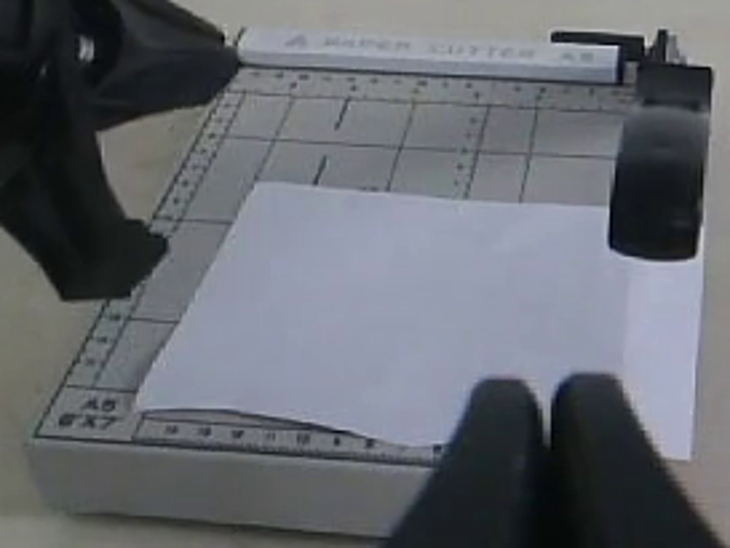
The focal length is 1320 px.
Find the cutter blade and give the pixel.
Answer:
[664,177]

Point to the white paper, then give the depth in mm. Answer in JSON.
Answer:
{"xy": [429, 308], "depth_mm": 449}

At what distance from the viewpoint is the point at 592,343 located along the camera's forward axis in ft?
1.413

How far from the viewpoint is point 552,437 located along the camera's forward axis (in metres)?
0.106

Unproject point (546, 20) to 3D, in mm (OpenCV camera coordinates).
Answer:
(90, -127, 650)

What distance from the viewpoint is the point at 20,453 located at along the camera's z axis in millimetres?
475

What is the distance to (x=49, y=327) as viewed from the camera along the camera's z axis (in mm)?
518

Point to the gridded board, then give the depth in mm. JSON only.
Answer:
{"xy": [402, 148], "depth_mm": 520}

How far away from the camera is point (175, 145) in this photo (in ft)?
1.957

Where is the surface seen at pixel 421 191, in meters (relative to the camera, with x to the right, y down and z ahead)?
(0.021, -0.031, 0.498)

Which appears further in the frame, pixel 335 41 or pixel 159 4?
pixel 335 41

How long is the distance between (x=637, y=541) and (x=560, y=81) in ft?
1.531

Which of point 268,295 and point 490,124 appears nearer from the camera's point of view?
point 268,295

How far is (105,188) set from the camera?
0.351m

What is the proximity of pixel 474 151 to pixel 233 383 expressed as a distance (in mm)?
139

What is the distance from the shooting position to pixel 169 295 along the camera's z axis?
0.471 meters

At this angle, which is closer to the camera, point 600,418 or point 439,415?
point 600,418

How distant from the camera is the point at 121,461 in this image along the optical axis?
1.398ft

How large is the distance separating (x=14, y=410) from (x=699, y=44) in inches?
13.63
